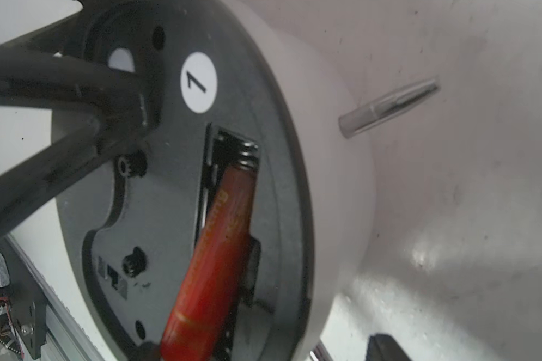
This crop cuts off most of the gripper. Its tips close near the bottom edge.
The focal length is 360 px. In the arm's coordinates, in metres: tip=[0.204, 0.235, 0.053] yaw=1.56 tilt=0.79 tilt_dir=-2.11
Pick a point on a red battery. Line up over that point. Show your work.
Red battery: pixel (213, 262)
Spot straight below the gripper: (241, 358)
Offset right in the picture ≈ -0.003 m
Offset up in the picture ≈ 0.025 m
Picture right, in the arm's axes = (cos(yaw), sin(yaw)) = (cos(1.56), sin(1.56)) = (0.011, 1.000)
Picture up, in the arm's axes = (-sin(yaw), cos(yaw)) = (-1.000, 0.011)
Move = offset right · picture right + offset up · picture up = -0.003 · (0.011, 1.000) + 0.025 · (-1.000, 0.011) = (-0.025, -0.003) m
Goal = tip + move = (0.204, 0.235) + (-0.025, -0.003) = (0.179, 0.232) m
Distance to move = √((-0.025)² + (-0.003)²) = 0.025 m
Lined up to begin with (within 0.02 m)? 0.025 ≥ 0.02, so no
